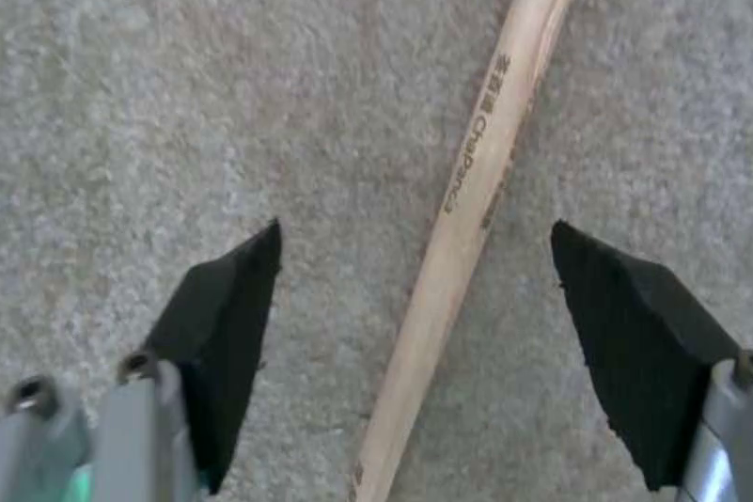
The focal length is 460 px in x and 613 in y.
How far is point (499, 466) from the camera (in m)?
0.160
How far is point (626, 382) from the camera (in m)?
0.097
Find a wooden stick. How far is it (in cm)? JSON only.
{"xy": [403, 393], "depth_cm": 14.7}
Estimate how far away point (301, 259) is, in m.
0.154
